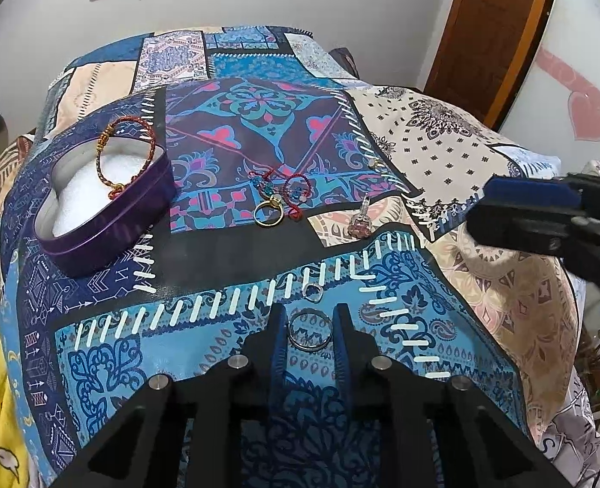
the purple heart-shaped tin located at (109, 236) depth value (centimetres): 11.6
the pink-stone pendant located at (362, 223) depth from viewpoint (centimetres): 17.4
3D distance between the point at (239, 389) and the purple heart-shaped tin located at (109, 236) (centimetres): 10.9
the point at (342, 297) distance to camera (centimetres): 13.4
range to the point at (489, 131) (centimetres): 25.2
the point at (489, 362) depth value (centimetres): 10.8
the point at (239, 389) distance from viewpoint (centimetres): 6.7
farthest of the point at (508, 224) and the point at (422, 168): point at (422, 168)
